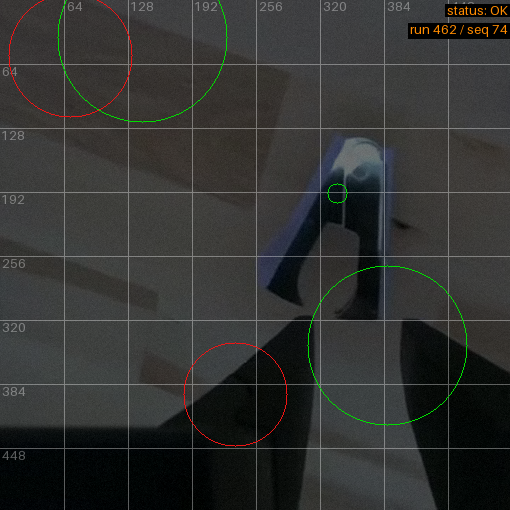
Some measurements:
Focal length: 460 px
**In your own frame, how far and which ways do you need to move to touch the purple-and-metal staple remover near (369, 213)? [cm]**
Right: 0.6 centimetres; up: 1.8 centimetres; forward: 4.3 centimetres

